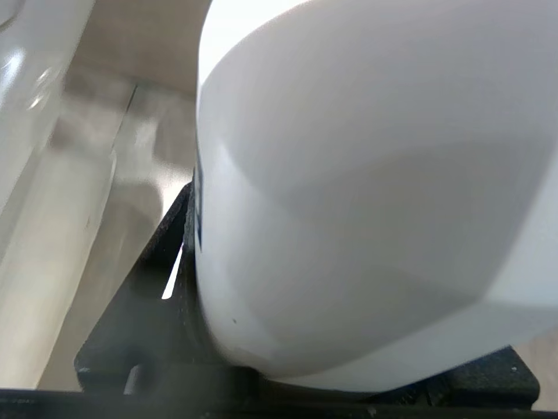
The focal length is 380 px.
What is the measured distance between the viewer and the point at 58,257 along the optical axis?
1.639 feet

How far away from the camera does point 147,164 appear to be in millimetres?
643

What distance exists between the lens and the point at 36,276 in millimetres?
457

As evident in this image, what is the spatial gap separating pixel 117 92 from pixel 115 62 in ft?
0.181

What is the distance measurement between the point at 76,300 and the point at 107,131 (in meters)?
0.296

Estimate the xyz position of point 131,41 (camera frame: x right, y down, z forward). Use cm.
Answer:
(-23.6, -26.9, 57.5)

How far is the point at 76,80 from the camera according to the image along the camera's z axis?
2.132 ft

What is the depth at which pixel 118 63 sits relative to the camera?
2.065 feet

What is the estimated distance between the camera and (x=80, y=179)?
20.46 inches

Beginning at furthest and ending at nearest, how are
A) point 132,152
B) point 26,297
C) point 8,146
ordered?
point 132,152, point 26,297, point 8,146

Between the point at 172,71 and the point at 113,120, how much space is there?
139 mm

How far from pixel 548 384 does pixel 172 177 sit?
28.67 inches

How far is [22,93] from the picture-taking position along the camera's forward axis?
0.207 meters

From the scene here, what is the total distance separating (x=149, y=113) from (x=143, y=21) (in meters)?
0.174

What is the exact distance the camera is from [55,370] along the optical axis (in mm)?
526

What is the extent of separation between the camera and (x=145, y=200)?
626mm

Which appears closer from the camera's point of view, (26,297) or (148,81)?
(26,297)

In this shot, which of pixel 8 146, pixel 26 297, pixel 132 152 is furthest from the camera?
pixel 132 152

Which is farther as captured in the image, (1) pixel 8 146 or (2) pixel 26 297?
(2) pixel 26 297

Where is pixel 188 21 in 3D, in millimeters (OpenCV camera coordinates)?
(-131, -268, 521)

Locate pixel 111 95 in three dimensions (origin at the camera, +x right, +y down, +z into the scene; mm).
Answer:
(-309, -209, 659)

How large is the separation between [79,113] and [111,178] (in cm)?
13.7
